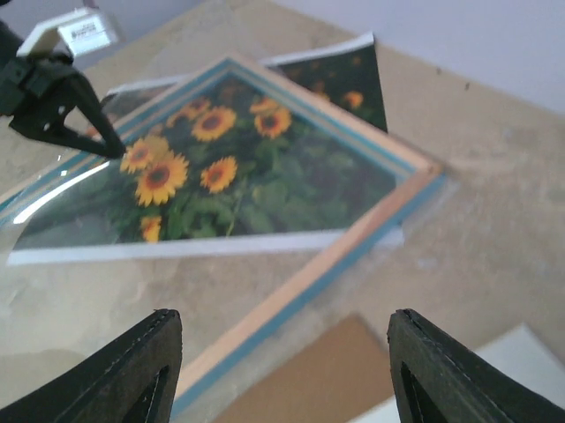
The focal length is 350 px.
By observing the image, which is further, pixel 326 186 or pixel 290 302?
pixel 326 186

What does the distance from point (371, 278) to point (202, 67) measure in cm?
39.6

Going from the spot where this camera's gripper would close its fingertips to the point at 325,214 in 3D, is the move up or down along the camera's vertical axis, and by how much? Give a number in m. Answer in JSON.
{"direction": "up", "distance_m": 0.029}

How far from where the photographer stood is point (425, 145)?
31.5 centimetres

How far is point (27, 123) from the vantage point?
0.969ft

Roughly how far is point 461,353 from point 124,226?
0.34m

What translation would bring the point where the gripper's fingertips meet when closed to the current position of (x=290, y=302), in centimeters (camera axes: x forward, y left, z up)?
(16.2, -0.5, -3.6)

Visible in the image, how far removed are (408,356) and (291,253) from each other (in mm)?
197

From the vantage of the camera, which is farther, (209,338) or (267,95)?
(267,95)

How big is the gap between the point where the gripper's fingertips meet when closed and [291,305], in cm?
16.5

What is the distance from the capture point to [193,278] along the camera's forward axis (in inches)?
11.50

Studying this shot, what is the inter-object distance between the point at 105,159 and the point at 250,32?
29.0 centimetres

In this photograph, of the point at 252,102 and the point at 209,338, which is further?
the point at 252,102

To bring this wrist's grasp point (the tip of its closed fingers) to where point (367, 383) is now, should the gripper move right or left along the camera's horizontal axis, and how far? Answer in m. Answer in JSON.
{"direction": "right", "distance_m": 0.052}

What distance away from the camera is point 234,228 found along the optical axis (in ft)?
1.02

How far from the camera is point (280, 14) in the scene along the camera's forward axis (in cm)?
53.8

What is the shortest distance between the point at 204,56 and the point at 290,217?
1.122 ft

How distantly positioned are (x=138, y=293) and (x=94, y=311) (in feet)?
0.14

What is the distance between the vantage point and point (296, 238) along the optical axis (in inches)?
11.42

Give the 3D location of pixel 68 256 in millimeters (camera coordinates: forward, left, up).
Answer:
(342, 214, -47)

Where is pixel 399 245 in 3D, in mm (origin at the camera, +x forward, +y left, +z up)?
(264, -89, -27)

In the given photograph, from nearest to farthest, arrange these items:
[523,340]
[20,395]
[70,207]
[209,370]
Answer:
[523,340], [209,370], [20,395], [70,207]

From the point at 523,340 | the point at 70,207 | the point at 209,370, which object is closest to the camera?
the point at 523,340

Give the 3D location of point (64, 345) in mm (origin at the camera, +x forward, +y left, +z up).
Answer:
(284, 181, -113)

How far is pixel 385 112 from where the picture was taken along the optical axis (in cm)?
35.3

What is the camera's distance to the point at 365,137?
329mm

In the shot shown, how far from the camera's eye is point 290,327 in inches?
9.69
